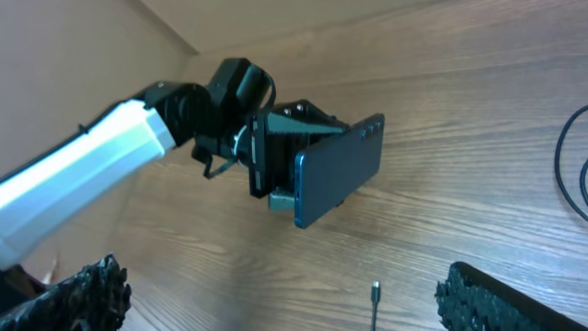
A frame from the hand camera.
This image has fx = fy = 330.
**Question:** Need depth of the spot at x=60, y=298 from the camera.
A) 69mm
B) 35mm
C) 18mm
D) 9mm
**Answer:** A

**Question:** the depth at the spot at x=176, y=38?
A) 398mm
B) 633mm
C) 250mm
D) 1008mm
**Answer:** D

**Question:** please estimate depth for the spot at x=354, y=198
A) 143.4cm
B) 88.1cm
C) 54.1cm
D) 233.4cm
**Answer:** C

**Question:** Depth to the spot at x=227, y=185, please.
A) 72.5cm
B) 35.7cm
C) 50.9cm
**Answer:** A

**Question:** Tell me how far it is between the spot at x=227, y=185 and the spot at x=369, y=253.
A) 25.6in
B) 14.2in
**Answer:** B

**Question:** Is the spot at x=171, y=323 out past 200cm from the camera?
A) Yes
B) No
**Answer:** B

